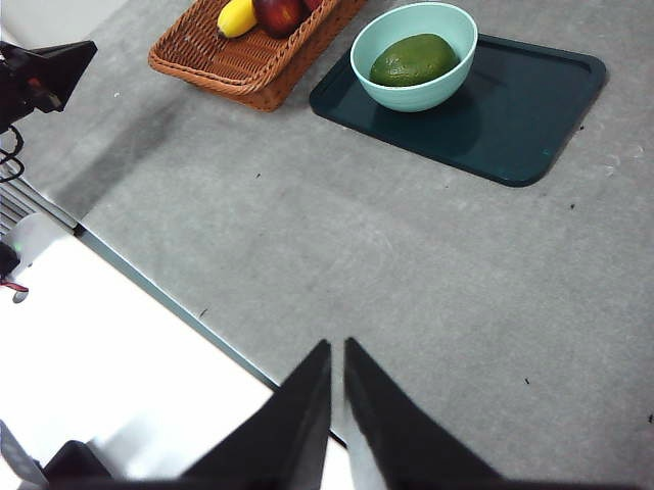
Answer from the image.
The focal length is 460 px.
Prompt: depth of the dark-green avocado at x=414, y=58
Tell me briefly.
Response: 17.0 inches or so.

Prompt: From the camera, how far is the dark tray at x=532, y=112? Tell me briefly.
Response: Close to 16.9 inches.

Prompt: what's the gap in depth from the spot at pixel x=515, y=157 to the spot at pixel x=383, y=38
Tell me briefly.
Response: Roughly 2.6 inches.

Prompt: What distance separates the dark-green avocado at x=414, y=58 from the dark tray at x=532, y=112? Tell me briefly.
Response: Close to 4.8 inches.

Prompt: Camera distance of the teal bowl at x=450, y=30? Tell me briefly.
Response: I'd say 17.8 inches.

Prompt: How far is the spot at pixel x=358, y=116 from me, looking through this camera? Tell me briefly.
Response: Roughly 19.2 inches from the viewpoint.

